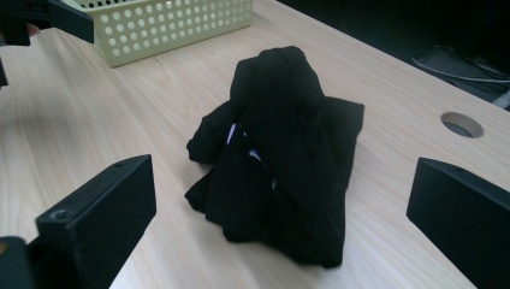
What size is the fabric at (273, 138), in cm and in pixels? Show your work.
True size ≈ 16.3 cm
Opposite edges: (258, 240), (288, 47)
Size in pixels = √((288 - 258)² + (240 - 47)²) = 195 px
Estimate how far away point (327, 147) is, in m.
0.19
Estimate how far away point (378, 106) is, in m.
0.35
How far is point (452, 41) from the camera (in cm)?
178.7
